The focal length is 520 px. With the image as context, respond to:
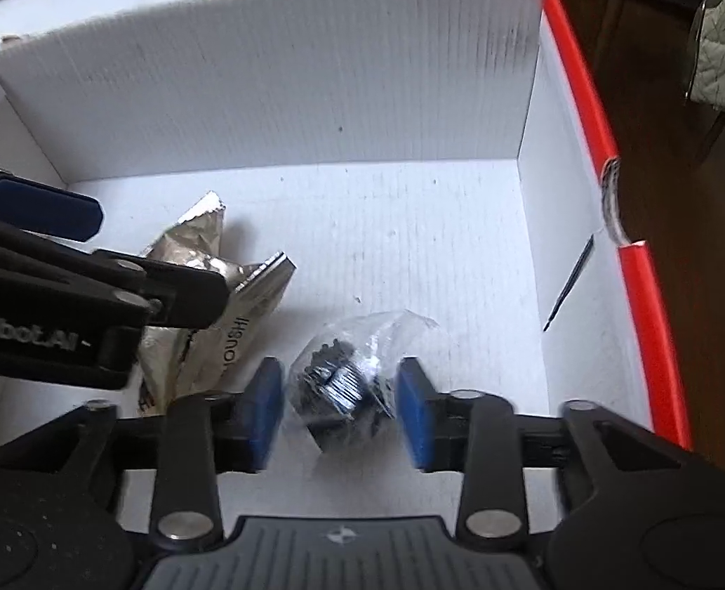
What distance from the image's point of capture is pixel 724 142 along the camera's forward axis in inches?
47.11

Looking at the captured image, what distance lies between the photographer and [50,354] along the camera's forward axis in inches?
3.14

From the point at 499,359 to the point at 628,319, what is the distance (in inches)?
3.95

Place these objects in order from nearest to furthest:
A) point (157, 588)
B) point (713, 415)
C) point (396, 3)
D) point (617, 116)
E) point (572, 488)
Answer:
1. point (157, 588)
2. point (572, 488)
3. point (396, 3)
4. point (713, 415)
5. point (617, 116)

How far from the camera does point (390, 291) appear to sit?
9.48 inches

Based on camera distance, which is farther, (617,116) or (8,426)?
(617,116)

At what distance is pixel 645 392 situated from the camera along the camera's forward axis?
0.115 m

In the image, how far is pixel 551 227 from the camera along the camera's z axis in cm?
20.7

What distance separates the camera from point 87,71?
0.705 feet

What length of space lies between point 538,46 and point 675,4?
1.010 meters

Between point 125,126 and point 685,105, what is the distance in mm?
1561

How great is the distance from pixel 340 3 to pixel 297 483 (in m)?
0.196

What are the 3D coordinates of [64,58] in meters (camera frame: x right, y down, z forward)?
(-0.145, -0.112, 0.206)

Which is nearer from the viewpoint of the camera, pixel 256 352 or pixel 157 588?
pixel 157 588

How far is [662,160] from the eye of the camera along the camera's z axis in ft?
3.898

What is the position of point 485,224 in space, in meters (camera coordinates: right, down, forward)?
(0.061, -0.034, 0.253)

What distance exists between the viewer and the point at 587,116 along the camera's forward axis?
14.8cm

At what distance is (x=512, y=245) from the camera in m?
0.246

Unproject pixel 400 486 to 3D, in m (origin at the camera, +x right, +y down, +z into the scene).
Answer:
(0.016, 0.077, 0.201)

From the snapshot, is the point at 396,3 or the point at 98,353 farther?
the point at 396,3

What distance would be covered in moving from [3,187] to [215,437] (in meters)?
0.133

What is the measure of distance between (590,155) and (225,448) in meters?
0.131

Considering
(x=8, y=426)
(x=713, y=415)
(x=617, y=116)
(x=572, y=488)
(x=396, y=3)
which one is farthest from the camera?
(x=617, y=116)
